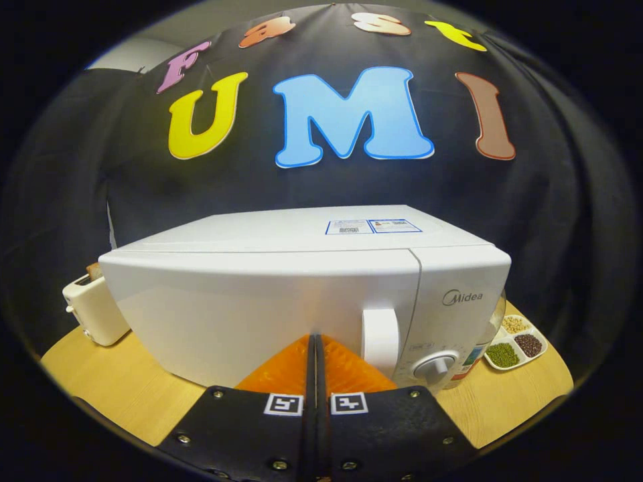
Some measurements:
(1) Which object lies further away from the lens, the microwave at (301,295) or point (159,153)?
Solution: Point (159,153).
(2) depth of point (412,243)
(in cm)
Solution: Approximately 14 cm.
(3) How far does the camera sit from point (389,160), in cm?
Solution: Approximately 43 cm.
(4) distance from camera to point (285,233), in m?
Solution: Approximately 0.18 m.
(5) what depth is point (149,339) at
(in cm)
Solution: Approximately 18 cm.
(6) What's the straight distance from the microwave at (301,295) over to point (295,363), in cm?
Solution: Approximately 4 cm.
